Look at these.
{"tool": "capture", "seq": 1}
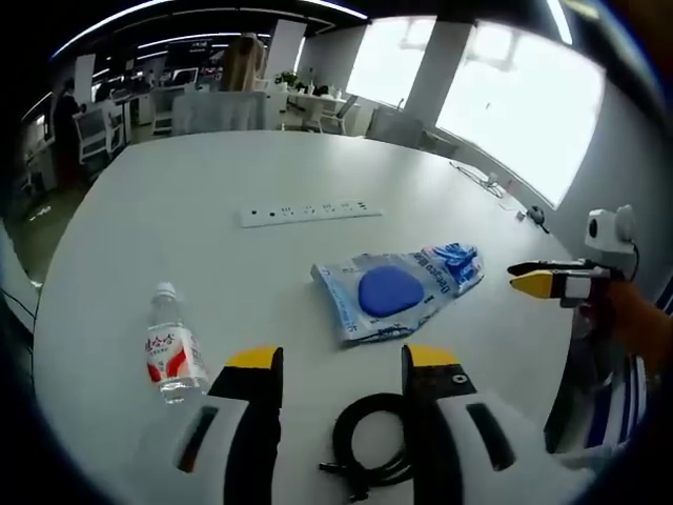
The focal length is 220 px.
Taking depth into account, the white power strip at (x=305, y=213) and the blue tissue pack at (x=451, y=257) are two hundred eighty-eight millimetres apart.
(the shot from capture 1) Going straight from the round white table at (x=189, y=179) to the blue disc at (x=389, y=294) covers four hundred seventy-nine millimetres.
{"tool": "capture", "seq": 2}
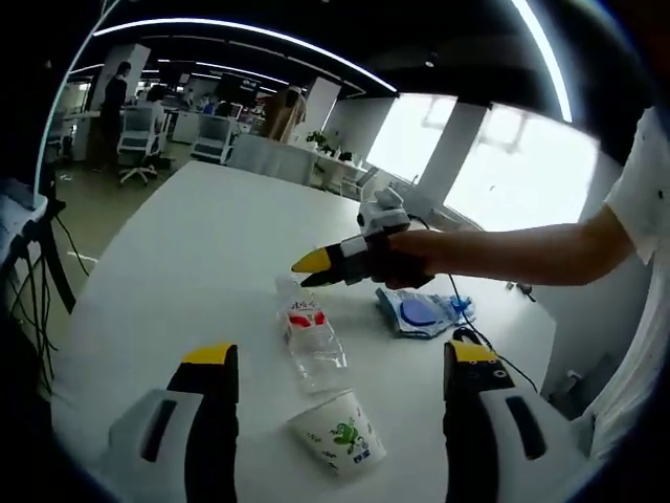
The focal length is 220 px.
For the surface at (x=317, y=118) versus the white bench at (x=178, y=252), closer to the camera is the white bench at (x=178, y=252).
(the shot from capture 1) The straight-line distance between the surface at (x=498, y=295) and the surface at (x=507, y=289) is sixty-one millimetres.
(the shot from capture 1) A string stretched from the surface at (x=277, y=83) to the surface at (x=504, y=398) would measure three thousand eight hundred forty-seven millimetres.
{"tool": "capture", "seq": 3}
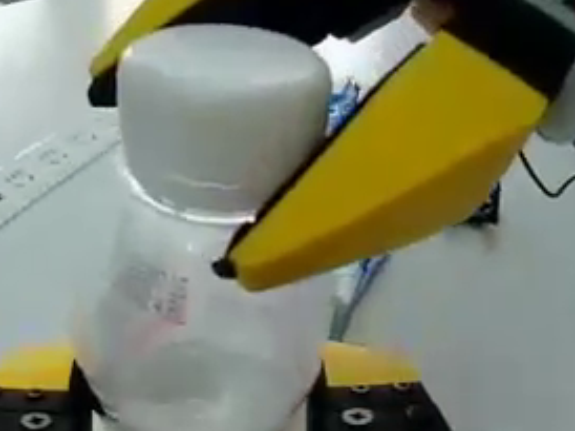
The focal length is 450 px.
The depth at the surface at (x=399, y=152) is sixty millimetres.
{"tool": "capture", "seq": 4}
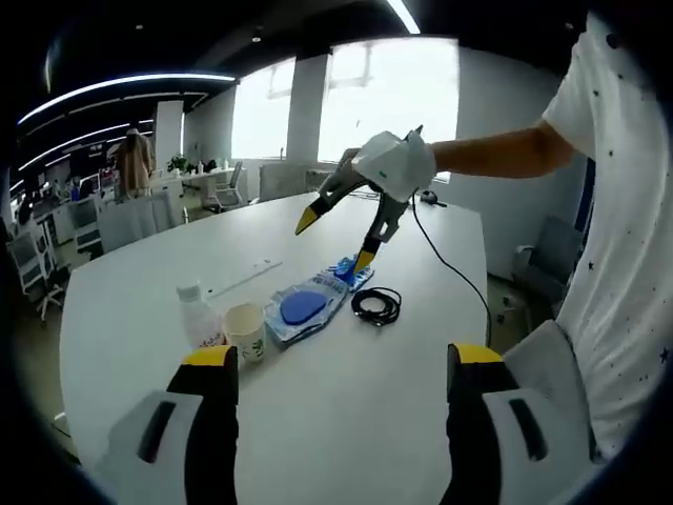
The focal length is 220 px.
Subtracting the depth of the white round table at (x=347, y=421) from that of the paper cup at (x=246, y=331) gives sixty-eight millimetres.
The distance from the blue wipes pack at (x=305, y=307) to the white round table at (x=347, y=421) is two hundred fifty-three millimetres.
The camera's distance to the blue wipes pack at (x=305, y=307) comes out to four hundred forty-seven millimetres.
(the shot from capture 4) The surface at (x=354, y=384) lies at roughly three hundred two millimetres from the camera.
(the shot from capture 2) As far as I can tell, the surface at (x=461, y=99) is two thousand five hundred thirty-four millimetres from the camera.
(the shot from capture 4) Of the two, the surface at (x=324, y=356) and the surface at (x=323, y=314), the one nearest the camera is the surface at (x=324, y=356).
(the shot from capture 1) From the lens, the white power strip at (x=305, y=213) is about four hundred five millimetres away.
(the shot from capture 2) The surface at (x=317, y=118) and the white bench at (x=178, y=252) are five thousand nine hundred sixty-nine millimetres apart.
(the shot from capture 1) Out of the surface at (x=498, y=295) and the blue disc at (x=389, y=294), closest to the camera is the blue disc at (x=389, y=294).
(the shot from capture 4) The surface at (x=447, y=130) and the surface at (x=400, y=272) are two thousand one hundred five millimetres apart.
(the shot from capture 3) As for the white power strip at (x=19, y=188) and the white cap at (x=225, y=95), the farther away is the white power strip.
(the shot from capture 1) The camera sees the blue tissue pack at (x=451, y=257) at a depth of three hundred seventy-nine millimetres.
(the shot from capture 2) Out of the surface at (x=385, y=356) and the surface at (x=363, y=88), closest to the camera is the surface at (x=385, y=356).
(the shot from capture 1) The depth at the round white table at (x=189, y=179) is three hundred ninety-seven millimetres.
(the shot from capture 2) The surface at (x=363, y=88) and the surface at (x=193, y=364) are six thousand one hundred sixty-six millimetres apart.
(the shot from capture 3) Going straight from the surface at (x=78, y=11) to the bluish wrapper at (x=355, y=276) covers eight hundred nine millimetres.
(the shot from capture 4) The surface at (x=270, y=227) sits eight hundred seventy-two millimetres from the camera.
